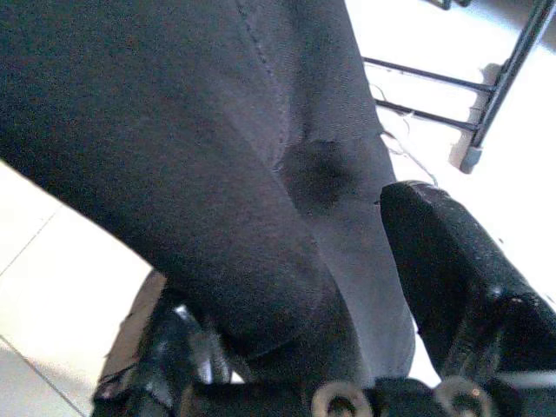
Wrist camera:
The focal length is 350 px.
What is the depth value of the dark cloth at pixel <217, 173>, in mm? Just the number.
59

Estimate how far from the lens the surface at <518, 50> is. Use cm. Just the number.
75.7

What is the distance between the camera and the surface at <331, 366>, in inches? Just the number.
3.0

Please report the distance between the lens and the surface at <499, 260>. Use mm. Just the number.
61

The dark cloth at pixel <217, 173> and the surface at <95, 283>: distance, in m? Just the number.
0.908

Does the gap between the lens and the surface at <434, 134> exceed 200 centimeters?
nope

